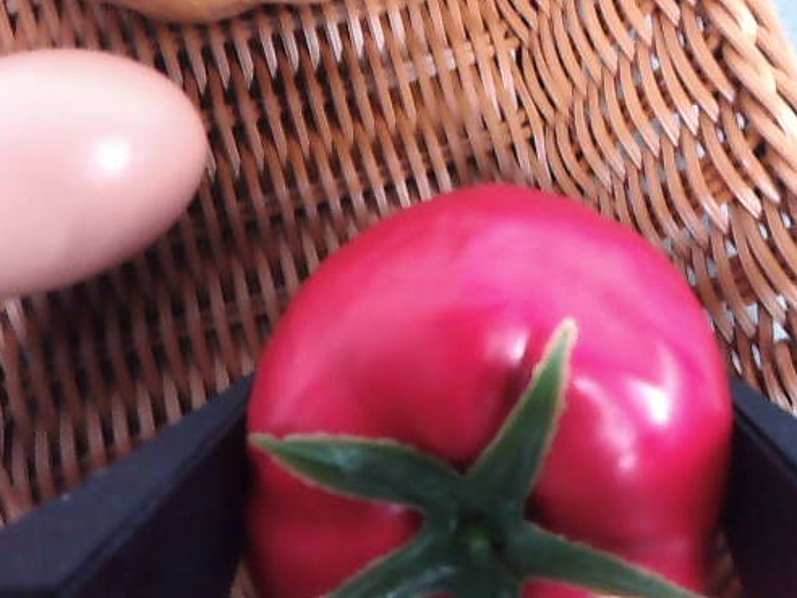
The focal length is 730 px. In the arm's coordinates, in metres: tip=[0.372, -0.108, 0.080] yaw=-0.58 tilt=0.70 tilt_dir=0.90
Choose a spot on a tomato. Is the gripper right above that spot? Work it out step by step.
Tomato: pixel (491, 371)
Going straight down, the gripper lands at: (492, 386)
Offset right in the image ~ -0.003 m
Offset up in the image ~ -0.002 m
Image right, in the arm's axes = (cos(yaw), sin(yaw)) = (cos(-0.58), sin(-0.58)) = (0.836, -0.548)
Image up, in the arm's axes = (-sin(yaw), cos(yaw)) = (0.548, 0.836)
Move = offset right * image right + offset up * image up = -0.003 * (0.836, -0.548) + (-0.002) * (0.548, 0.836) = (-0.004, 0.000) m
Goal = tip + move = (0.372, -0.108) + (-0.004, 0.000) = (0.368, -0.108) m
Distance to move = sqrt((-0.004)**2 + 0.000**2) = 0.004 m
Lined up (within 0.02 m)? 0.004 < 0.02, so yes
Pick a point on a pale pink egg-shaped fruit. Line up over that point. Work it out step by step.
Pale pink egg-shaped fruit: pixel (60, 169)
Going straight down, the gripper lands at: (492, 386)
Offset right in the image ~ -0.077 m
Offset up in the image ~ 0.038 m
Image right, in the arm's axes = (cos(yaw), sin(yaw)) = (cos(-0.58), sin(-0.58)) = (0.836, -0.548)
Image up, in the arm's axes = (-sin(yaw), cos(yaw)) = (0.548, 0.836)
Move = offset right * image right + offset up * image up = -0.077 * (0.836, -0.548) + 0.038 * (0.548, 0.836) = (-0.044, 0.074) m
Goal = tip + move = (0.372, -0.108) + (-0.044, 0.074) = (0.328, -0.034) m
Distance to move = sqrt((-0.044)**2 + 0.074**2) = 0.086 m
Already lined up (within 0.02 m)? 0.086 >= 0.02, so no
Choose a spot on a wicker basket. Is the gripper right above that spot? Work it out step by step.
Wicker basket: pixel (671, 62)
Going straight down, the gripper lands at: (492, 386)
Offset right in the image ~ 0.037 m
Offset up in the image ~ 0.065 m
Image right, in the arm's axes = (cos(yaw), sin(yaw)) = (cos(-0.58), sin(-0.58)) = (0.836, -0.548)
Image up, in the arm's axes = (-sin(yaw), cos(yaw)) = (0.548, 0.836)
Move = offset right * image right + offset up * image up = 0.037 * (0.836, -0.548) + 0.065 * (0.548, 0.836) = (0.067, 0.034) m
Goal = tip + move = (0.372, -0.108) + (0.067, 0.034) = (0.439, -0.074) m
Distance to move = sqrt(0.067**2 + 0.034**2) = 0.075 m
Lined up (within 0.02 m)? 0.075 >= 0.02, so no
